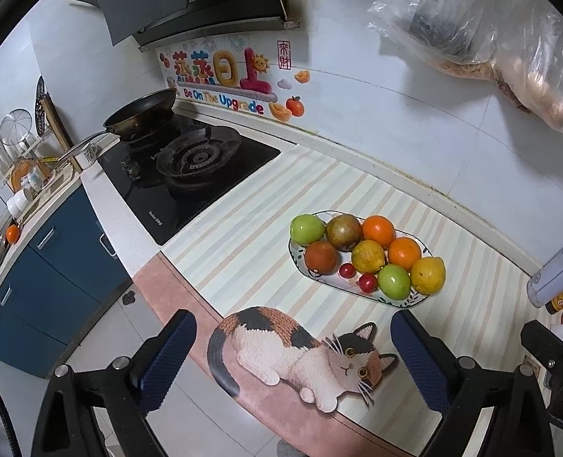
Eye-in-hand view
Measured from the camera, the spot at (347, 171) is 59.7 centimetres away.
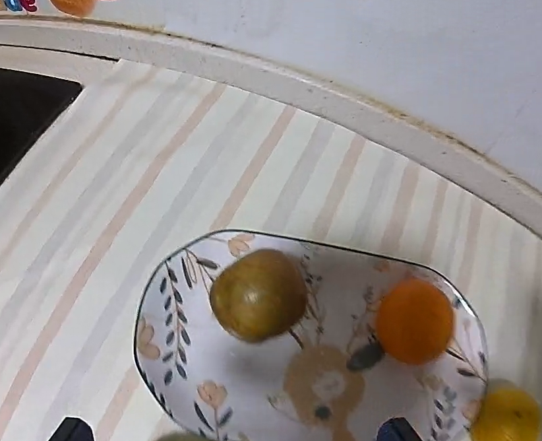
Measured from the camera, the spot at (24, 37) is 46.4 centimetres away.
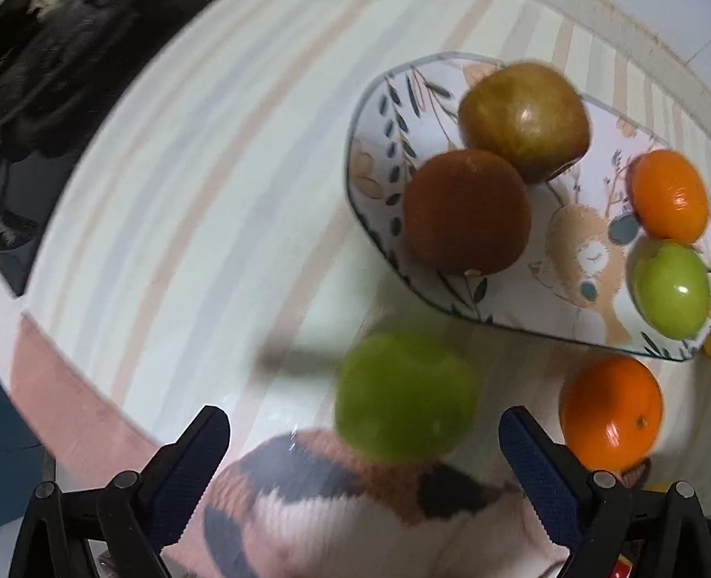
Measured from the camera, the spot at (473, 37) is 19.2 centimetres away.
